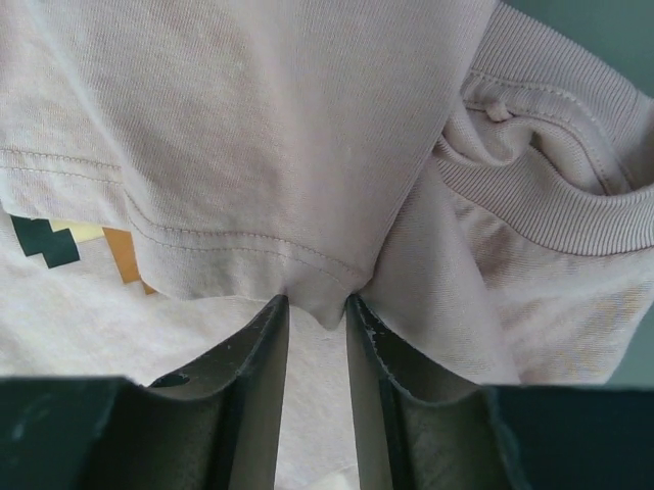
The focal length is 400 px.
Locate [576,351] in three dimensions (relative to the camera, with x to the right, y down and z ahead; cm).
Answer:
(8.5, 3.5, 13.4)

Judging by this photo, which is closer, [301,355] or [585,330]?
[585,330]

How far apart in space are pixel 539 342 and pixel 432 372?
0.252 feet

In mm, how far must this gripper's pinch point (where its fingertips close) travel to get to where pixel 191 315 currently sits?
54

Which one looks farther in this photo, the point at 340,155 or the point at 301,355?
the point at 301,355

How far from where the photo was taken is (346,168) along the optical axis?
0.376 ft

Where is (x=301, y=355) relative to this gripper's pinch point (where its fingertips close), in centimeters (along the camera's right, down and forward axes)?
(-0.6, 2.3, 1.1)

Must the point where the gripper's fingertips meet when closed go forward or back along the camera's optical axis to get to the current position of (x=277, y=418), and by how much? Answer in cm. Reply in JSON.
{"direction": "back", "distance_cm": 4.1}

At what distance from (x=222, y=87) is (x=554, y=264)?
0.108 metres

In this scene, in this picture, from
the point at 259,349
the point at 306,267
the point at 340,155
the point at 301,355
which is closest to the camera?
the point at 259,349

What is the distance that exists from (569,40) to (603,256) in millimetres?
57

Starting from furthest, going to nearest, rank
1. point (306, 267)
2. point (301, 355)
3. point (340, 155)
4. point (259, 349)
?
point (301, 355) > point (306, 267) > point (340, 155) > point (259, 349)

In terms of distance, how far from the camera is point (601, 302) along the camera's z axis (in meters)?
0.124

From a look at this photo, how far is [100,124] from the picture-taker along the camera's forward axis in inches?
4.56

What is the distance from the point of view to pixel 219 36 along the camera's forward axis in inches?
4.09

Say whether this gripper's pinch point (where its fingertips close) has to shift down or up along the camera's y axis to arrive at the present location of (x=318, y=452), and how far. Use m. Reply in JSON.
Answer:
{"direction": "down", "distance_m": 0.074}

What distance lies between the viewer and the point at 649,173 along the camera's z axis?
10.7 cm

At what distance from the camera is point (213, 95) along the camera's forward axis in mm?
113

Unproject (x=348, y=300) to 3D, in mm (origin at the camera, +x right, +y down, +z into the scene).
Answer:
(8, 18, 137)

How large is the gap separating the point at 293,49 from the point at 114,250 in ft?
0.347

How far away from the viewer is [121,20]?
103 millimetres

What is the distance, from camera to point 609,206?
0.313 feet

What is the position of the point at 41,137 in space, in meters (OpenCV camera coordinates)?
(-0.098, -0.038, 0.136)

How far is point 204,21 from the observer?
102 millimetres

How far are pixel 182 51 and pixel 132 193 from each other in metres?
0.047

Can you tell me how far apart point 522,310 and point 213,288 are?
4.17 inches

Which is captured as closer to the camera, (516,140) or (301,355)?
(516,140)
